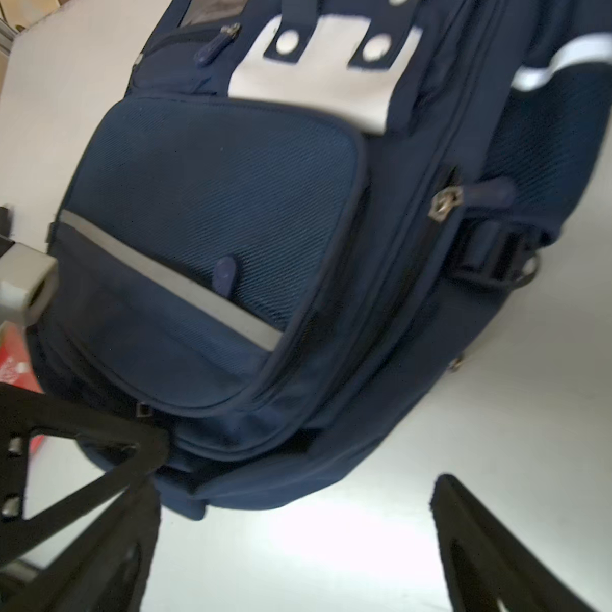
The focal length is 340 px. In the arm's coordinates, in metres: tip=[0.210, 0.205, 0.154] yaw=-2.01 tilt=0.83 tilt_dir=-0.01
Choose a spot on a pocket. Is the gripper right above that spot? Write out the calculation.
Pocket: pixel (220, 176)
Going straight down, the gripper lands at: (363, 450)
Offset right in the picture ≈ -0.061 m
Offset up in the picture ≈ 0.135 m
Picture right, in the arm's axes = (cos(yaw), sin(yaw)) = (cos(-2.01), sin(-2.01)) = (-0.425, -0.905)
Picture up, in the arm's axes = (-sin(yaw), cos(yaw)) = (0.905, -0.425)
Move = offset right × picture right + offset up × picture up = -0.061 × (-0.425, -0.905) + 0.135 × (0.905, -0.425) = (0.148, -0.002) m
Goal = tip + move = (0.210, 0.205) + (0.148, -0.002) = (0.358, 0.203) m
Distance to move = √(0.148² + (-0.002)²) = 0.148 m
Lined up (within 0.02 m)? 0.148 ≥ 0.02, so no
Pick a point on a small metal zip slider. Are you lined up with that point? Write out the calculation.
Small metal zip slider: pixel (442, 203)
Going straight down, the gripper lands at: (363, 450)
Offset right in the picture ≈ 0.049 m
Offset up in the picture ≈ 0.108 m
Picture right, in the arm's axes = (cos(yaw), sin(yaw)) = (cos(-2.01), sin(-2.01)) = (-0.425, -0.905)
Picture up, in the arm's axes = (-sin(yaw), cos(yaw)) = (0.905, -0.425)
Move = offset right × picture right + offset up × picture up = 0.049 × (-0.425, -0.905) + 0.108 × (0.905, -0.425) = (0.077, -0.090) m
Goal = tip + move = (0.210, 0.205) + (0.077, -0.090) = (0.287, 0.115) m
Distance to move = √(0.077² + (-0.090)²) = 0.118 m
Lined up (within 0.02 m)? 0.118 ≥ 0.02, so no
